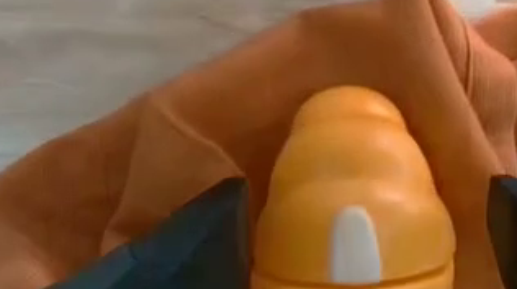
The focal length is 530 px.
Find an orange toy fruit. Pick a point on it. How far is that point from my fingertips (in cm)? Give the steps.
Where the fingertips would meet: pixel (377, 196), depth ~ 10.9 cm
Orange toy fruit: pixel (350, 252), depth ~ 9.5 cm
Forward = object depth - fingertip depth = 9.5 - 10.9 = -1.4 cm
Right of the fingertips ~ -0.6 cm
Down from the fingertips ~ 0.8 cm
Total distance = sqrt(forward**2 + right**2 + down**2) = sqrt((-1.4)**2 + (-0.6)**2 + 0.8**2) = 1.7 cm
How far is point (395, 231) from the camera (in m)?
0.097
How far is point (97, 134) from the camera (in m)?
0.124
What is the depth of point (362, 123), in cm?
10.7
